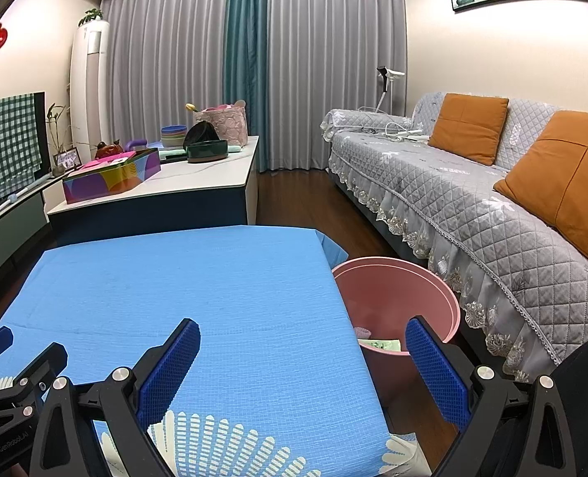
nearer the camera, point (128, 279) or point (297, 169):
Point (128, 279)
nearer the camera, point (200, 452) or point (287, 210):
Point (200, 452)
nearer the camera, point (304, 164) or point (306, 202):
Point (306, 202)
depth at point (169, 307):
32 centimeters
